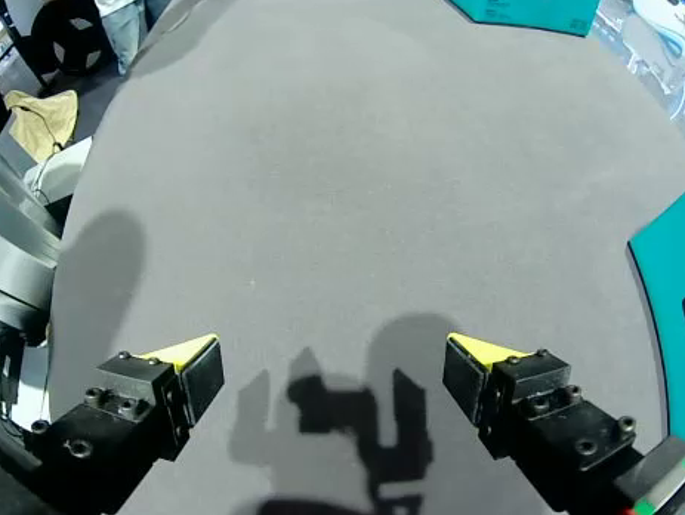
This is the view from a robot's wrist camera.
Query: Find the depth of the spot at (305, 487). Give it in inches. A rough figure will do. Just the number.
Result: 7
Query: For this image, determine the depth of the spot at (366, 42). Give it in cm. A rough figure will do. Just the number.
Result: 35
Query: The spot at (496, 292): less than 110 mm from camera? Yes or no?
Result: no
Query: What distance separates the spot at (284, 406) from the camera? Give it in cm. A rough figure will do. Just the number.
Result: 20
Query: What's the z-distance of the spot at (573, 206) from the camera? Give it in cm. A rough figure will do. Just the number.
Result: 24
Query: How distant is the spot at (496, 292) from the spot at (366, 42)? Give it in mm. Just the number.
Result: 355
